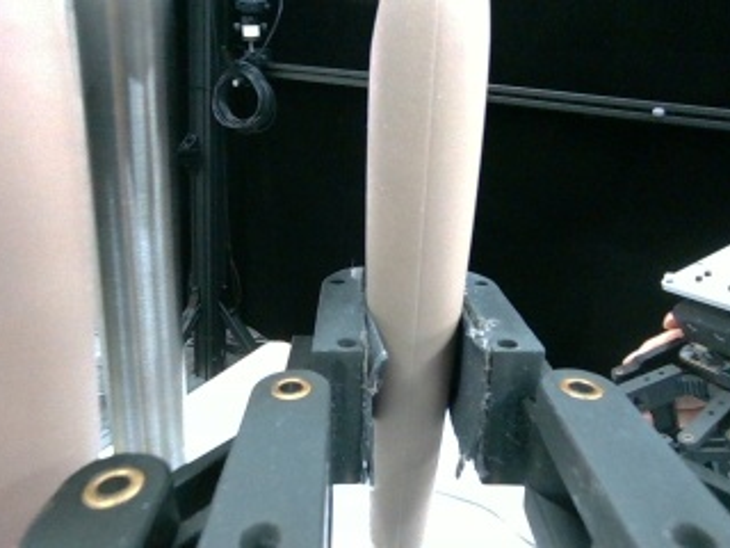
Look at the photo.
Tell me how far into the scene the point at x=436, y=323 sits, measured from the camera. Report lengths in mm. About 85 mm.
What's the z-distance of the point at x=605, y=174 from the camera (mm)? Approximately 1085 mm.
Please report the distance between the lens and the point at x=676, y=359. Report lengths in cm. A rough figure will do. Maybe 32 cm.
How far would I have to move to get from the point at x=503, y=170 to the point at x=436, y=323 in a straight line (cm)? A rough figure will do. Somewhere around 116 cm.
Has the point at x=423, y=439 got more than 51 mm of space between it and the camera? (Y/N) Y.
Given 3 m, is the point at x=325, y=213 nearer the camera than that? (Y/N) Y.
